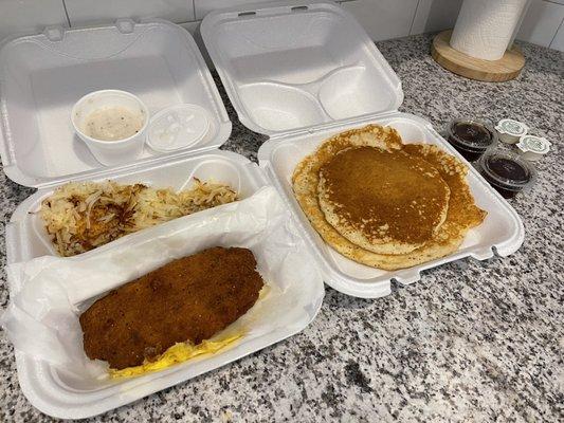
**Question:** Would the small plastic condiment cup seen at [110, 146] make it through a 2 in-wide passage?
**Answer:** nope

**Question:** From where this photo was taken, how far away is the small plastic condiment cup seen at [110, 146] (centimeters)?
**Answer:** I'd estimate 55.6 cm.

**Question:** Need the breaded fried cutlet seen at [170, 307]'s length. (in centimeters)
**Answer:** 14.1 cm or so.

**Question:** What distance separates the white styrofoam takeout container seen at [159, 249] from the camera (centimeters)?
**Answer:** 48.4 cm from the camera.

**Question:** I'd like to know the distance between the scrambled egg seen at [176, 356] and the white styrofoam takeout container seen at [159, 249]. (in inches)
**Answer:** Around 3.5 in.

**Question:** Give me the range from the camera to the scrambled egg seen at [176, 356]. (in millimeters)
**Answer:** Somewhere near 440 mm.

